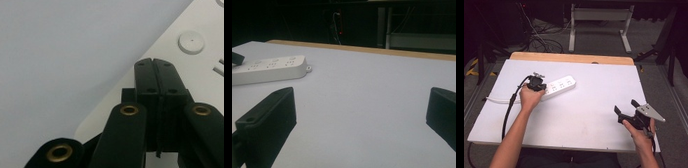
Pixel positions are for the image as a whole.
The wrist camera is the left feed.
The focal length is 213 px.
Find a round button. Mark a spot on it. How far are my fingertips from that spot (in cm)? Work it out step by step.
Where the fingertips would meet: pixel (155, 91), depth ~ 11.2 cm
Round button: pixel (191, 42), depth ~ 12.5 cm
Ahead = object depth - fingertip depth = 12.5 - 11.2 = 1.3 cm
Right of the fingertips ~ 2.2 cm
Down from the fingertips ~ -2.9 cm
Straight-line distance = sqrt(ahead**2 + right**2 + down**2) = sqrt(1.3**2 + 2.2**2 + (-2.9)**2) = 3.9 cm
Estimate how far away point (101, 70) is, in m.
0.16
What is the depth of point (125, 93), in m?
0.10
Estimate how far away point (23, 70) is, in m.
0.16
